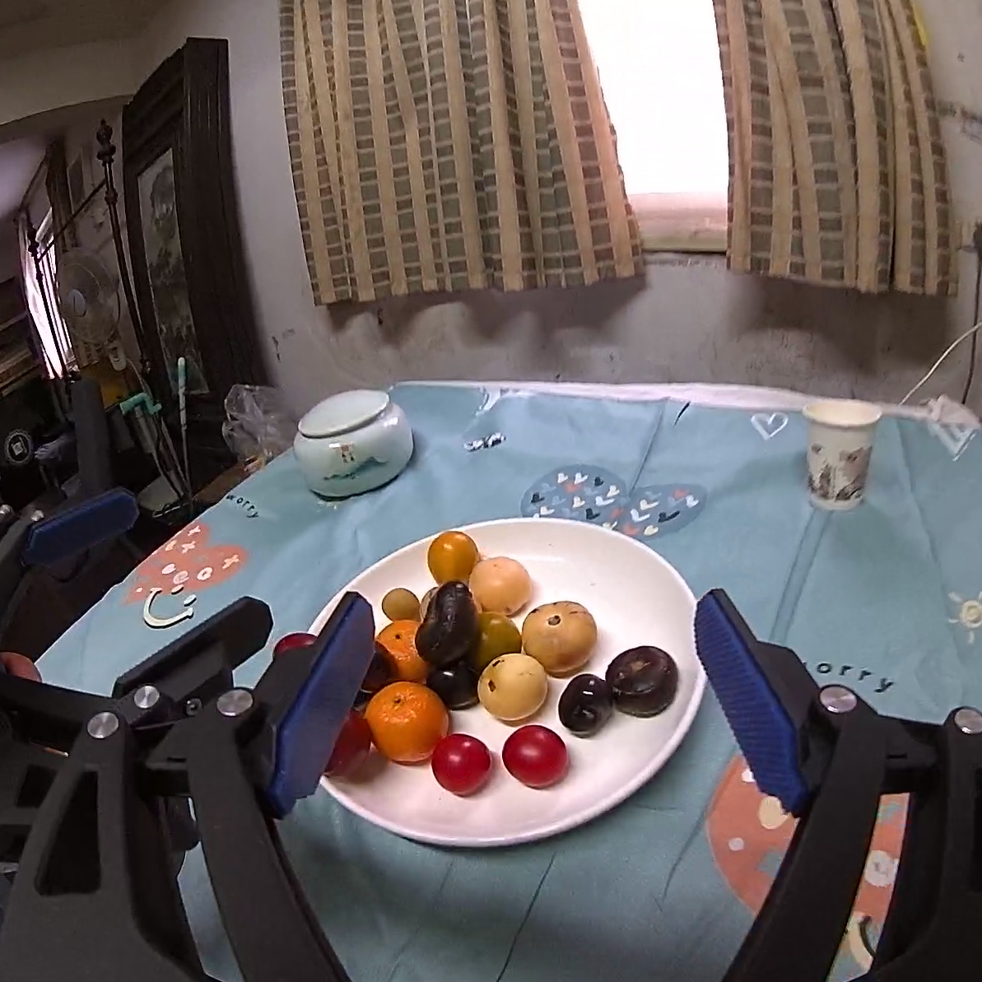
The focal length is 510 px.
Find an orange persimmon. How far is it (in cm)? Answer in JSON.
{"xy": [452, 556], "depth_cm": 35.6}
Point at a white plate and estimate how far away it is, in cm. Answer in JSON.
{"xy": [627, 785], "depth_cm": 19.0}
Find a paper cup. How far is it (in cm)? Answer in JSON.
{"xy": [839, 454], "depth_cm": 36.5}
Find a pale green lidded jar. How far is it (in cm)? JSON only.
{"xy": [353, 454], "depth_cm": 49.4}
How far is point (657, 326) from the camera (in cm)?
106.0
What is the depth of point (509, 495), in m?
0.486
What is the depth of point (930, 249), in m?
0.635
